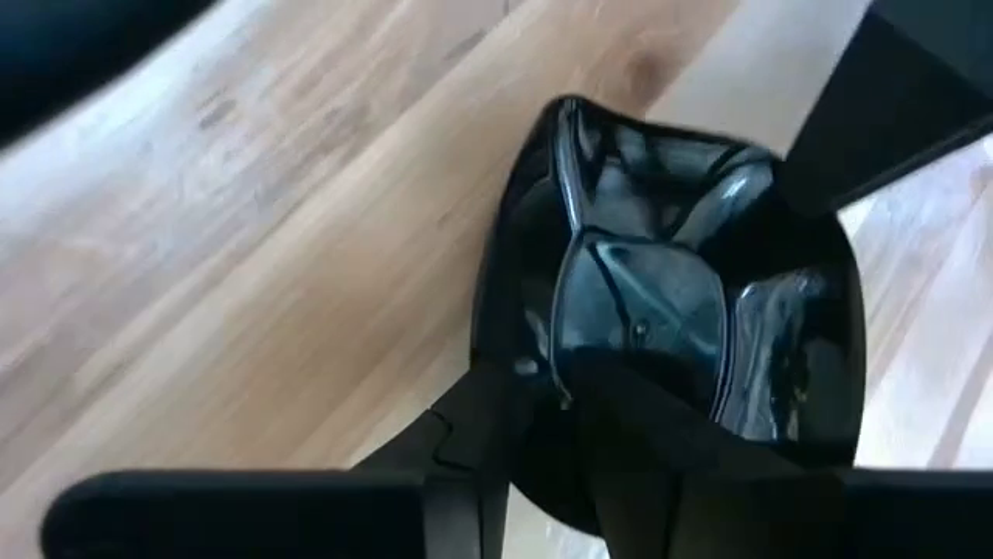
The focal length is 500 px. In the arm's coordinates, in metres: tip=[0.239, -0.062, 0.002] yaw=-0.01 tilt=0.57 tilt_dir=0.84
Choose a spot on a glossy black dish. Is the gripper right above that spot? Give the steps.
Glossy black dish: pixel (683, 334)
Going straight down, the gripper lands at: (516, 366)
Offset right in the picture: about 0.022 m
Offset up in the picture: about 0.008 m
Picture right, in the arm's axes = (cos(yaw), sin(yaw)) = (cos(-0.01), sin(-0.01)) = (1.000, -0.010)
Picture up, in the arm's axes = (-sin(yaw), cos(yaw)) = (0.010, 1.000)
Move = offset right * picture right + offset up * picture up = 0.022 * (1.000, -0.010) + 0.008 * (0.010, 1.000) = (0.022, 0.008) m
Goal = tip + move = (0.239, -0.062) + (0.022, 0.008) = (0.261, -0.054) m
Distance to move = sqrt(0.022^2 + 0.008^2) = 0.023 m
Lined up (within 0.02 m)? 0.023 >= 0.02, so no
